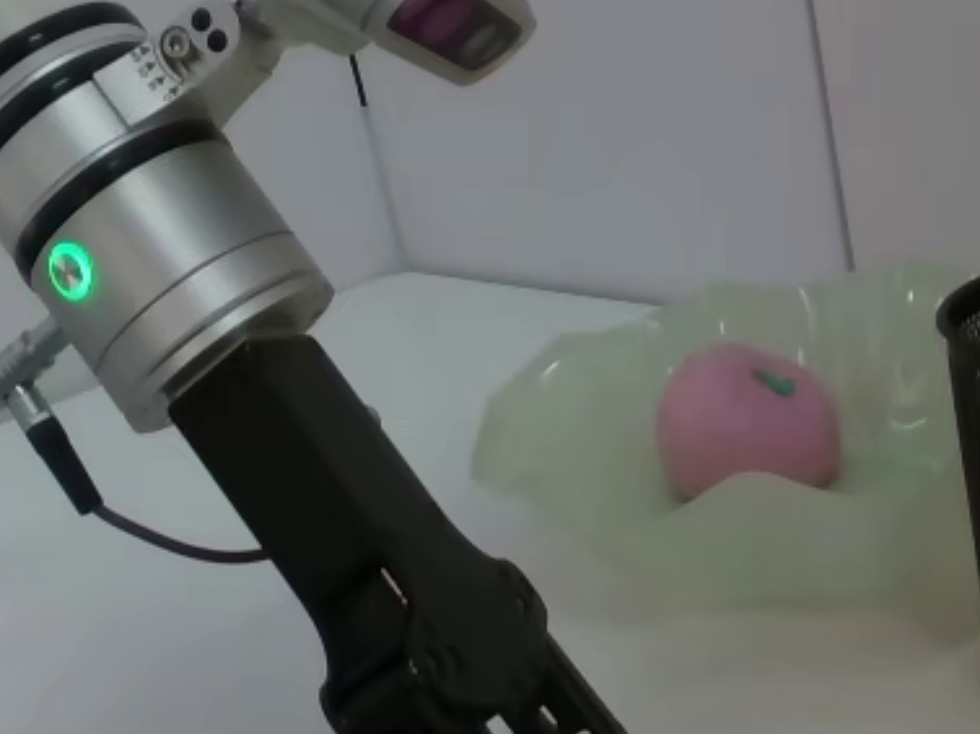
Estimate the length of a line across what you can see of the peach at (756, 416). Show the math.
True span ≈ 6.2 cm
Endpoints: (657, 427), (835, 408)
Span in the image = √((835 - 657)² + (427 - 408)²) = 179 px
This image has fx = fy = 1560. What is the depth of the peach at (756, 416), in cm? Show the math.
Distance from the camera = focal length × true span / span in the image = 1560 × 6.2 / 179 = 54.0 cm
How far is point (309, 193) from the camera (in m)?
1.040
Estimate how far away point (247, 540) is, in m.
0.673
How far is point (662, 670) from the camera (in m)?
0.480
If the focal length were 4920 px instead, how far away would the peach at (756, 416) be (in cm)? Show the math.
Distance from the camera = focal length × true span / span in the image = 4920 × 6.2 / 179 = 170.4 cm
